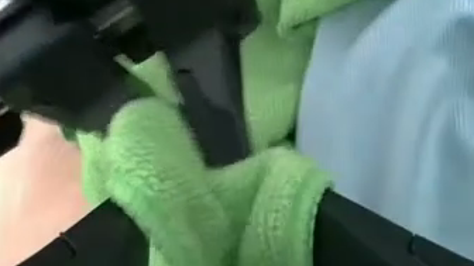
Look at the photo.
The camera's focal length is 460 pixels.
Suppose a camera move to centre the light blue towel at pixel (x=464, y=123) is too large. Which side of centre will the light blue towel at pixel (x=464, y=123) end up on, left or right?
left

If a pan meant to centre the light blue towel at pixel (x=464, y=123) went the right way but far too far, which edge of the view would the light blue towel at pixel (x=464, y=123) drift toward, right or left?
left

